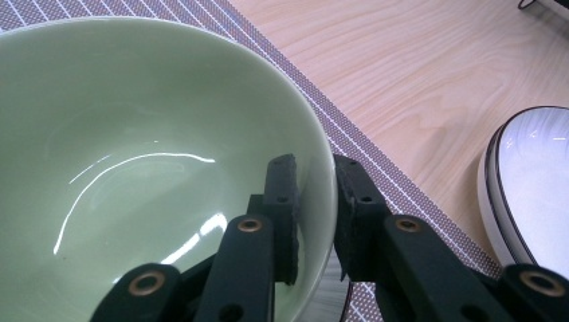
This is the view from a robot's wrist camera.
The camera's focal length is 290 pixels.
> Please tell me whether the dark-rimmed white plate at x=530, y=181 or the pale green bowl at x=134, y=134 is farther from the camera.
the dark-rimmed white plate
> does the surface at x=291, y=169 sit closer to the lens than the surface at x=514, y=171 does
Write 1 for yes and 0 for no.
1
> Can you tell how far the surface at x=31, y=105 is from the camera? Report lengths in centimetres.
about 10.6 cm
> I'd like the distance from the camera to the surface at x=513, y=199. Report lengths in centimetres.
about 18.6 cm
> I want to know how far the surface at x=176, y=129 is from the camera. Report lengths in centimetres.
about 16.3 cm
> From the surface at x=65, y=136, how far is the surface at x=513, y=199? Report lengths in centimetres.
about 25.5 cm
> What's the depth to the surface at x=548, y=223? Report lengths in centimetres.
about 18.5 cm
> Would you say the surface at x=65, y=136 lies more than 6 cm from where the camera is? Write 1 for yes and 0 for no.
1
